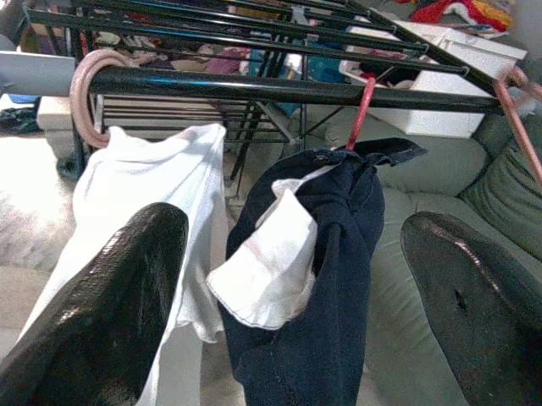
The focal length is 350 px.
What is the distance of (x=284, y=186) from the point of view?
363 mm

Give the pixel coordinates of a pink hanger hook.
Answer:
[85,85]

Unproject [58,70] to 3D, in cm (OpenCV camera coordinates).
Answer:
(-13.2, -8.2, 20.6)

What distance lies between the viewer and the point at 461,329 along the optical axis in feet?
0.246

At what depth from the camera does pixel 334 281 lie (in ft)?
0.913

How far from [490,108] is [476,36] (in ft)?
2.290

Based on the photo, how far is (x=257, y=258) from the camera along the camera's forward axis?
1.002 ft

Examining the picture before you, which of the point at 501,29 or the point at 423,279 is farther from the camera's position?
the point at 501,29

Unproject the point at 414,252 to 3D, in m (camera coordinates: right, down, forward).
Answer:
(0.039, 0.013, 0.096)

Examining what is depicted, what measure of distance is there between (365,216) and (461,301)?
0.277 meters

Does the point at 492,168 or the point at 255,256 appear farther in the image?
the point at 492,168

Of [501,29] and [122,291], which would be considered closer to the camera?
[122,291]

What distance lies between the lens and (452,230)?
0.080 metres

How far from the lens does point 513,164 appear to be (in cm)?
97.4

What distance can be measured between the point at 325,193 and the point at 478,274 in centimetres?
26.1

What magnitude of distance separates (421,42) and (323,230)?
43.1cm

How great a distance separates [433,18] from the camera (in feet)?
3.276

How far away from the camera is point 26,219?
1.153m
